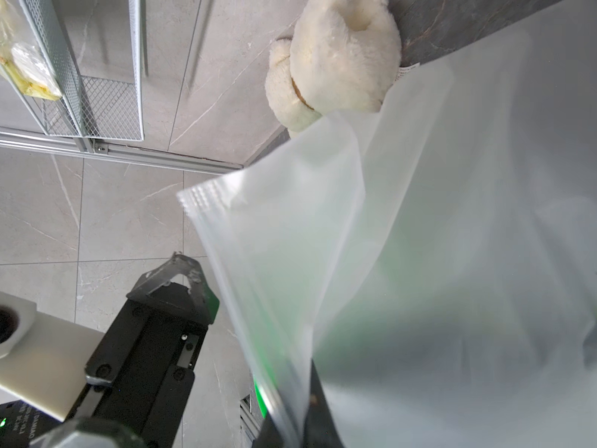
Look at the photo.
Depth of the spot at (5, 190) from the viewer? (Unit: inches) 23.5 inches
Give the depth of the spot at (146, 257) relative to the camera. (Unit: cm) 72.9 centimeters
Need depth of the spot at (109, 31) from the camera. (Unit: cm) 36.5 centimeters
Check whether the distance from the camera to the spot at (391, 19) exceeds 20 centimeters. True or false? true
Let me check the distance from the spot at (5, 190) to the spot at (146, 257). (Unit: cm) 32.6 centimeters
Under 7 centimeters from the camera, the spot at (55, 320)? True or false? false
